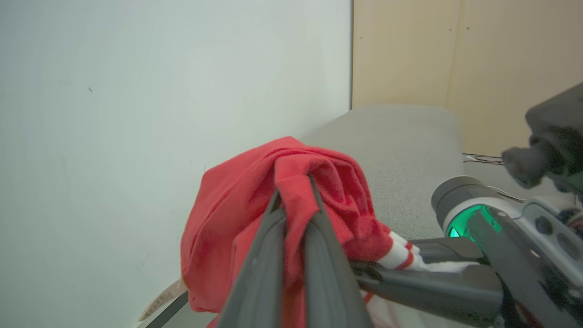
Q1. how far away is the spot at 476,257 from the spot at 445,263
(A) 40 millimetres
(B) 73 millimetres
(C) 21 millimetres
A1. (C)

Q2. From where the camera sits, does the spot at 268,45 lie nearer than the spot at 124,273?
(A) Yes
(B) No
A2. (B)

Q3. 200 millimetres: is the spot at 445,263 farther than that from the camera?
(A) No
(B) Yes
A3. (A)

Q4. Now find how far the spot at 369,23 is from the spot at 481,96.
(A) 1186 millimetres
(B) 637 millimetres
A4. (B)

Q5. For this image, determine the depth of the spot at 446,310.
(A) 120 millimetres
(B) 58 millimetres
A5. (A)

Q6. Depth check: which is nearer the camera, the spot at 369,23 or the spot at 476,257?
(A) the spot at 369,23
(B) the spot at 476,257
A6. (B)

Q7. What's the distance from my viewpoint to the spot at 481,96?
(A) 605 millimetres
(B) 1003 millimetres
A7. (B)

